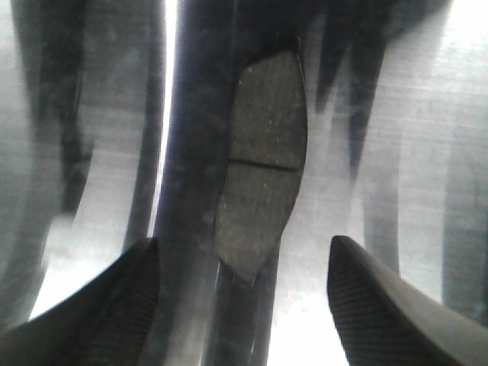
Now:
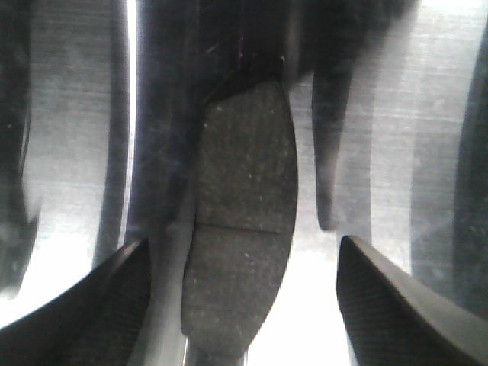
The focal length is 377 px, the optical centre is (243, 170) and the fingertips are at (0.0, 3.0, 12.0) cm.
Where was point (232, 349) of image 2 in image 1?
[250, 264]
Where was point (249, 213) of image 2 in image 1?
[268, 152]
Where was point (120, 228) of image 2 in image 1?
[162, 167]
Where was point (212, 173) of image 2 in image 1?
[242, 119]
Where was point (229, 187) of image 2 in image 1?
[255, 130]
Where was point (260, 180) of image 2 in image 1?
[277, 125]
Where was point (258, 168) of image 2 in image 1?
[276, 116]
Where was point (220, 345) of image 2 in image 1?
[241, 260]
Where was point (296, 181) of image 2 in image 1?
[306, 127]
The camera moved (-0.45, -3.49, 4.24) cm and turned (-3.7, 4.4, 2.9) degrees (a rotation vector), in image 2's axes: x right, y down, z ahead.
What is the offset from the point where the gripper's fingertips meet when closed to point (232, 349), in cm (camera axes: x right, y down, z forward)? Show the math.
In image 1: (250, 264)
Lens distortion: small
With the camera's turn undone = (250, 264) rotated by (3.7, -4.4, -2.9) degrees = (225, 239)
Parallax in y = 239 − 349 = -110 px
Pixels from centre = 239 − 170 = 69 px
Depth = (focal length × move down − pixels from centre × move ahead) / parallax = (377 × (-3.49) − 69 × 4.24) / (-110) = (-1315.73 − 292.56) / (-110) = -1608.29 / (-110) = 14.6 cm
Right of the camera = (x − centre x) × depth / focal length = (232 − 243) × 14.6 / 377 = -0.4 cm
Down from the camera = (y − centre y) × depth / focal length = (349 − 170) × 14.6 / 377 = 6.9 cm
From the fingertips = (right, down, depth) − fingertips = (-0.4, 6.9, 14.6) − (0.0, 3.0, 12.0) = (-0.4, 3.9, 2.6) cm
Would closing now pinch that exact spot? no
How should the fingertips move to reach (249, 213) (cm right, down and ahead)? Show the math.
In image 1: (268, 152)
Lens distortion: small
With the camera's turn undone = (268, 152) rotated by (3.7, -4.4, -2.9) degrees = (238, 127)
Parallax in y = 127 − 213 = -86 px
Pixels from centre = 127 − 170 = -43 px
Depth = (focal length × move down − pixels from centre × move ahead) / parallax = (377 × (-3.49) − (-43) × 4.24) / (-86) = (-1315.73 − (-182.32)) / (-86) = -1133.41 / (-86) = 13.2 cm
Right of the camera = (x − centre x) × depth / focal length = (249 − 243) × 13.2 / 377 = 0.2 cm
Down from the camera = (y − centre y) × depth / focal length = (213 − 170) × 13.2 / 377 = 1.5 cm
From the fingertips = (right, down, depth) − fingertips = (0.2, 1.5, 13.2) − (0.0, 3.0, 12.0) = (0.2, -1.5, 1.2) cm
Would closing now pinch that exact spot? no
